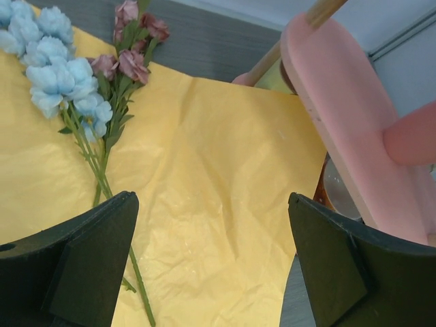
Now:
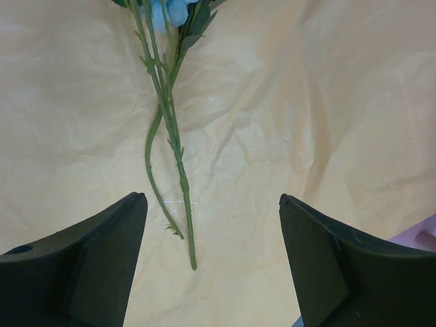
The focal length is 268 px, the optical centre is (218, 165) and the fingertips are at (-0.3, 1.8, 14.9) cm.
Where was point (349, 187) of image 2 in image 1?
[253, 213]
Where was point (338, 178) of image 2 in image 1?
[243, 209]
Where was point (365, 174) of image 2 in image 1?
[257, 199]
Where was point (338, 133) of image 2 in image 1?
[228, 178]
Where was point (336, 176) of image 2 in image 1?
[241, 208]
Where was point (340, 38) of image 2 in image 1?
[205, 125]
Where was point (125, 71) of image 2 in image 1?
[70, 170]
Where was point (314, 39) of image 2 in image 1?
[191, 130]
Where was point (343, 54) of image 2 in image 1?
[210, 133]
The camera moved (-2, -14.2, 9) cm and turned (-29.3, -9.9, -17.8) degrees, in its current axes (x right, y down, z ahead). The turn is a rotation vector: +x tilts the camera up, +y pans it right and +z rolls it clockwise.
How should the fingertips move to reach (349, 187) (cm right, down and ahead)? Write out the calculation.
Same point in image 1: (253, 213)
Lens distortion: small
Without the rotation = (253, 213) rotated by (29.3, 9.9, 17.8) degrees = (309, 90)
Disparity in y = 90 - 187 = -97 px
Pixels from centre = 90 - 165 = -75 px
Depth = (focal length * move down - pixels from centre * move ahead) / disparity = (268 * (-14.2) - (-75) * 9) / (-97) = (-3805.6 - (-675)) / (-97) = -3130.6 / (-97) = 32.3 cm
Right of the camera: about 16.0 cm
Down from the camera: about 2.7 cm
From the fingertips = (right, down, depth) - fingertips = (16.0, 2.7, 32.3) - (-0.3, 1.8, 14.9) = (16.3, 0.9, 17.4) cm
Between the fingers? no
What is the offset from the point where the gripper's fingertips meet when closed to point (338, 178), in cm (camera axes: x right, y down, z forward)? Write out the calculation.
Same point in image 1: (243, 209)
Lens distortion: small
Without the rotation = (243, 209) rotated by (29.3, 9.9, 17.8) degrees = (300, 83)
Disparity in y = 83 - 178 = -95 px
Pixels from centre = 83 - 165 = -82 px
Depth = (focal length * move down - pixels from centre * move ahead) / disparity = (268 * (-14.2) - (-82) * 9) / (-95) = (-3805.6 - (-738)) / (-95) = -3067.6 / (-95) = 32.3 cm
Right of the camera: about 14.6 cm
Down from the camera: about 1.7 cm
From the fingertips = (right, down, depth) - fingertips = (14.6, 1.7, 32.3) - (-0.3, 1.8, 14.9) = (14.9, -0.1, 17.4) cm
Between the fingers? no
